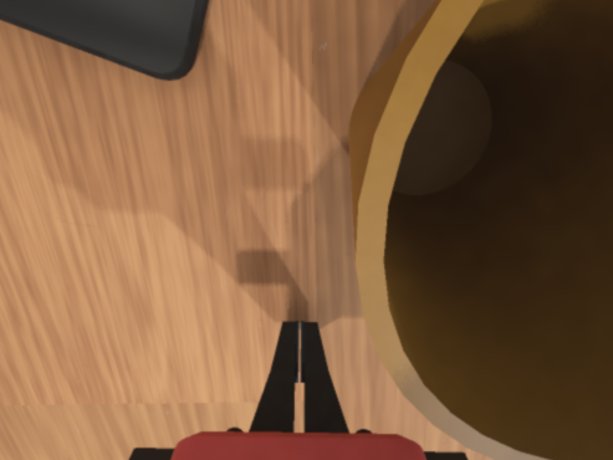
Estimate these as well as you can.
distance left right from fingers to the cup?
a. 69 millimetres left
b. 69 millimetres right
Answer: b.
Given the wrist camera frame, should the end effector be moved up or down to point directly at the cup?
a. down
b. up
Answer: b.
